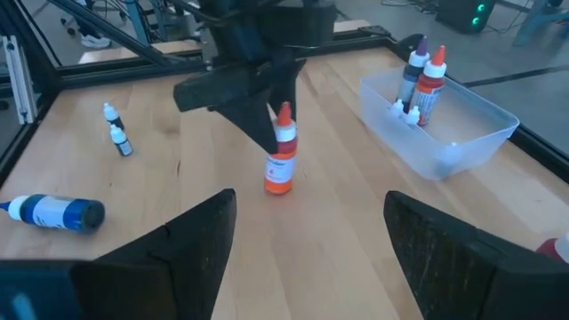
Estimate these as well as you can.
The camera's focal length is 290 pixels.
Query: Is point [480, 83] less than 100 centimetres out from the lens? Answer yes or no.
Result: no
Query: Tell me which of the orange food coloring bottle at [280, 152] and point [364, 306] is more distant from the lens.
Result: the orange food coloring bottle at [280, 152]
Query: How far does the camera sit from point [223, 60]?
Result: Looks like 26.3 centimetres.
